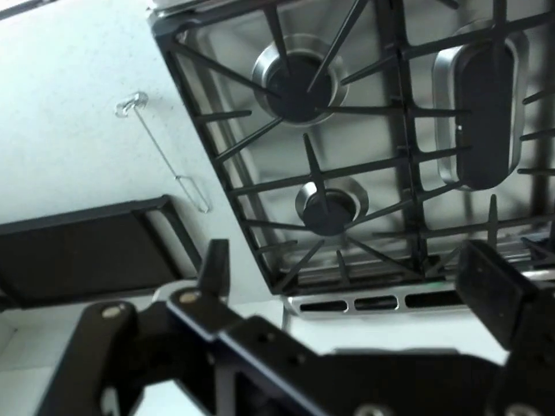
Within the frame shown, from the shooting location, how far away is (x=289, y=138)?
62.1 cm

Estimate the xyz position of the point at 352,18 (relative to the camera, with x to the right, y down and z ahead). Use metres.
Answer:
(0.084, -0.214, 0.481)

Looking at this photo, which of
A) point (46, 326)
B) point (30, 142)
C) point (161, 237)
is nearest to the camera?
point (30, 142)

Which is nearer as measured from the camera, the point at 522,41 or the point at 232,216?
the point at 522,41

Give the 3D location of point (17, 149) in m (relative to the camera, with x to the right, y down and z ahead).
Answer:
(-0.407, -0.091, 0.649)

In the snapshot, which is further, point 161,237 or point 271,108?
point 161,237

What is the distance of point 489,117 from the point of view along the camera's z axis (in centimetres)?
56.1

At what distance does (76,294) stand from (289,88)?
24.51 inches

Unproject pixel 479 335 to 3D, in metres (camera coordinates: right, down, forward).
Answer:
(0.344, 0.218, 0.738)

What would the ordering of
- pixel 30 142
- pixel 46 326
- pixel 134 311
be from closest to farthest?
pixel 134 311, pixel 30 142, pixel 46 326

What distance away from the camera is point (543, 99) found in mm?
560

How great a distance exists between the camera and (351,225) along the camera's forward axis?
710 mm

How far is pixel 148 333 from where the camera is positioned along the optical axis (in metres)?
0.108

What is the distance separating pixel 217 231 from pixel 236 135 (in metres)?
0.195

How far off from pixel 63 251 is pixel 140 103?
36.8 cm

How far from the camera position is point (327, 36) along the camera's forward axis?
20.52 inches

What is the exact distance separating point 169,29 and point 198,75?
0.075 meters

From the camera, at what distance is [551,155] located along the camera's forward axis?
0.613 m

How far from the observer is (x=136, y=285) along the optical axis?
82.5 centimetres

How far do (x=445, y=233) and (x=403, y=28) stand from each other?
0.349 m

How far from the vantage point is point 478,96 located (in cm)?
54.3

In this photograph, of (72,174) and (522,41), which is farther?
(72,174)

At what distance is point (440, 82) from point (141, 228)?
1.673 ft
